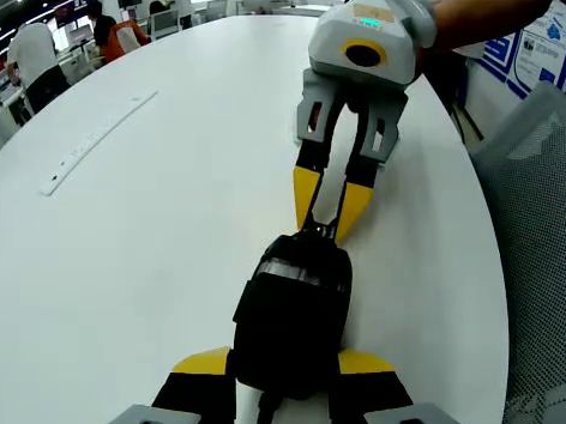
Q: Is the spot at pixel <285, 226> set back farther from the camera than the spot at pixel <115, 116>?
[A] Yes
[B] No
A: B
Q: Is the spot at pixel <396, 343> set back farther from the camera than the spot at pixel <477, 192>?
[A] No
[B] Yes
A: A
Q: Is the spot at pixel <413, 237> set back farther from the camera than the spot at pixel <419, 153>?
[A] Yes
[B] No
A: B
